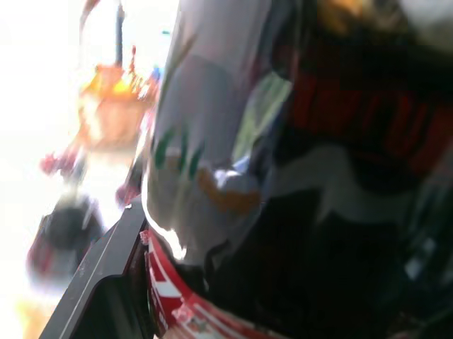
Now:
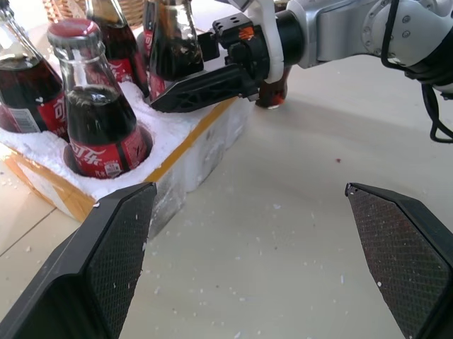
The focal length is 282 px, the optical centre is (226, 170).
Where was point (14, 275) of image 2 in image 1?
out of view
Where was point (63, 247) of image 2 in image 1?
on the gripper
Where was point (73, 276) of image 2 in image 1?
on the gripper
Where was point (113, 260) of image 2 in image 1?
on the gripper
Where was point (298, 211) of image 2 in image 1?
out of view
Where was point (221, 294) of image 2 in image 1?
out of view
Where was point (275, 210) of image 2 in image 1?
out of view
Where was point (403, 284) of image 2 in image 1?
on the gripper
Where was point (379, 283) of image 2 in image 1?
on the gripper
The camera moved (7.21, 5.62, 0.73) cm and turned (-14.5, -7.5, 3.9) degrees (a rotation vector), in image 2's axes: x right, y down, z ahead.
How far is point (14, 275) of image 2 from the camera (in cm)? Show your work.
In image 1: out of view, so can't triangulate
Estimated depth ≈ 24.0 cm
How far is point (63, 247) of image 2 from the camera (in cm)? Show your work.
In image 1: it moves with the camera, so can't triangulate
Estimated depth ≈ 6.4 cm
